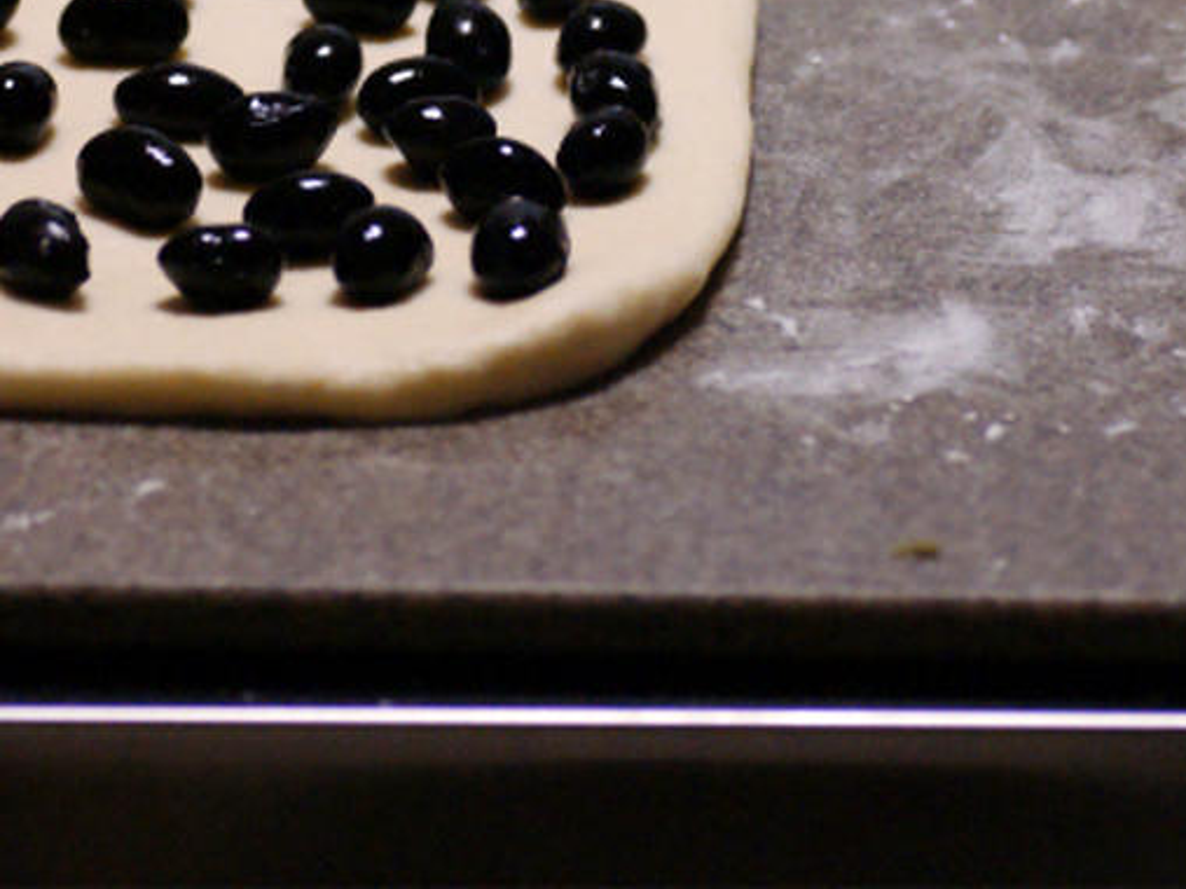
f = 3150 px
The camera's distance to pixel [1098, 595] comes out to 35 cm.
The scattered black bean located at [174, 99] is at a depth of 40 cm.
The camera is separated from pixel [775, 76] by 43 cm.
Comparing how far pixel [920, 73] and pixel [920, 480] are from the camera, the nearer is pixel [920, 480].
